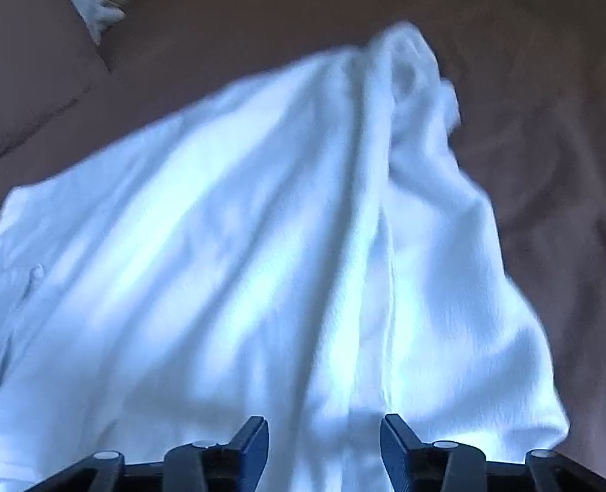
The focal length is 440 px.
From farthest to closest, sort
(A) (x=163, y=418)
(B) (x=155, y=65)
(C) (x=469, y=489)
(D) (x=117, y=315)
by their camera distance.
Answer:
(B) (x=155, y=65) > (D) (x=117, y=315) > (A) (x=163, y=418) > (C) (x=469, y=489)

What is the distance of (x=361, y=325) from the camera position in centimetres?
14.8

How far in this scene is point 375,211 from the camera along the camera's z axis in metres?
0.172

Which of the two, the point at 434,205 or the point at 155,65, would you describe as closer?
the point at 434,205

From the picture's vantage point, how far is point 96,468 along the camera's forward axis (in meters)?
0.074

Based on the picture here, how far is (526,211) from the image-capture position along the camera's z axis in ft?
0.599

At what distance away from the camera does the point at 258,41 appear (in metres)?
0.347

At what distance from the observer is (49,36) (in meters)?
0.492

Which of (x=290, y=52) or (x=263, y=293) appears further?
(x=290, y=52)

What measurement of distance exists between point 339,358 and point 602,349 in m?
0.108

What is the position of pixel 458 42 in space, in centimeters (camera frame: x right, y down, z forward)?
(9.5, -13.1, 24.4)

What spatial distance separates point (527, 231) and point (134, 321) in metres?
0.188

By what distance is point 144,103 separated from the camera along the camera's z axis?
14.88 inches

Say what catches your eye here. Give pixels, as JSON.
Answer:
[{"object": "white garment", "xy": [234, 269]}]

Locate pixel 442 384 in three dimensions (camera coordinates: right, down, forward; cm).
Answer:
(4.7, 4.5, 13.6)

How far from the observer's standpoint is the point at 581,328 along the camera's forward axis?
15.0 cm

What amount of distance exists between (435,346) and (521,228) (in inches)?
3.02

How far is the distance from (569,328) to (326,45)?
24.2cm
